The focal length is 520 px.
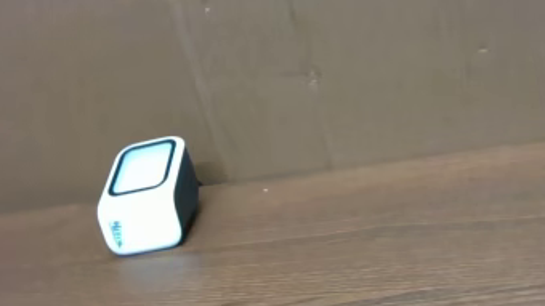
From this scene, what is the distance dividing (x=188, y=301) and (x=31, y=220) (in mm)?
425

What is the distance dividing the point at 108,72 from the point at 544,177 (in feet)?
1.772

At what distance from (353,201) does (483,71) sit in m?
0.204

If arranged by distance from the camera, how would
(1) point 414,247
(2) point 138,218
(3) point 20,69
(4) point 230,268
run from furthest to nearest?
(3) point 20,69, (2) point 138,218, (4) point 230,268, (1) point 414,247

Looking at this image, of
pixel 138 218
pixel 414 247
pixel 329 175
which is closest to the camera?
pixel 414 247

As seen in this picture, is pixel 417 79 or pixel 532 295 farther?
pixel 417 79

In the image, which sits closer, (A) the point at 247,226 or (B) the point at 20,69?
(A) the point at 247,226

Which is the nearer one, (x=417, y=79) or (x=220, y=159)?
(x=417, y=79)

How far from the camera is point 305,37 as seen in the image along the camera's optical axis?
60.7 centimetres

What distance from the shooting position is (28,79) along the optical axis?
0.752 meters

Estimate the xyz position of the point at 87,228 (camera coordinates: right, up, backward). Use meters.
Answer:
(-0.240, -0.100, -0.700)

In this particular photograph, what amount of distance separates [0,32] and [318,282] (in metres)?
0.561

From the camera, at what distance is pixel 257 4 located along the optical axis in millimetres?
607

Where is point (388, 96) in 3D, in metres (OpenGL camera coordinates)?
(0.138, 0.065, -0.607)

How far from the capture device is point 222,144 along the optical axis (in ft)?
2.289

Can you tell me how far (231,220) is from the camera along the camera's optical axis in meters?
0.600

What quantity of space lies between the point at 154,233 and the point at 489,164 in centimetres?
37.3

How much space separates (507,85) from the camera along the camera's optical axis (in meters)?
0.562

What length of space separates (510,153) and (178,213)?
0.374 metres

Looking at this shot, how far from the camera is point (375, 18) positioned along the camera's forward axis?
575 mm

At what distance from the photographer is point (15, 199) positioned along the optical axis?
2.838 ft

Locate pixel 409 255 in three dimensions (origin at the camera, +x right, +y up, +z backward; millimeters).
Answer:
(119, -89, -437)

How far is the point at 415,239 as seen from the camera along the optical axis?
458mm
